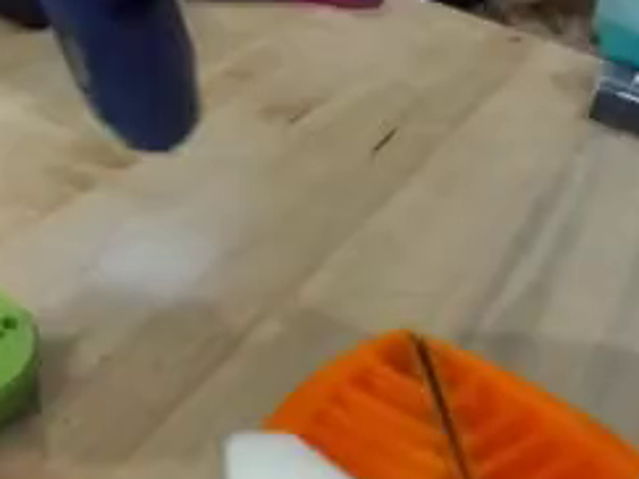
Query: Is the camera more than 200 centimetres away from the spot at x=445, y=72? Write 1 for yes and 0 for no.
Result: 0
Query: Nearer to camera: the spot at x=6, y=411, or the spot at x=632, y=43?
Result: The spot at x=6, y=411.
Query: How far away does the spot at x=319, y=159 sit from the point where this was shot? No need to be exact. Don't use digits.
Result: Sixty-five centimetres.
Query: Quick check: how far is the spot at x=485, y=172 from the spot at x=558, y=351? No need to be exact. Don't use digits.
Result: Twenty centimetres.
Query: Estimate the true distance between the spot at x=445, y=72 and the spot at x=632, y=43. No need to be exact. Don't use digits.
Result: Fifteen centimetres.
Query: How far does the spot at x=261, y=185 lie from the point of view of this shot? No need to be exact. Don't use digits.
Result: Sixty centimetres.
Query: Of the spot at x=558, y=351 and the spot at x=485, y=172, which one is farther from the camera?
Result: The spot at x=485, y=172.
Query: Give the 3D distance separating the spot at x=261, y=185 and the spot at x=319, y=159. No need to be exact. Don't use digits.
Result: Six centimetres.
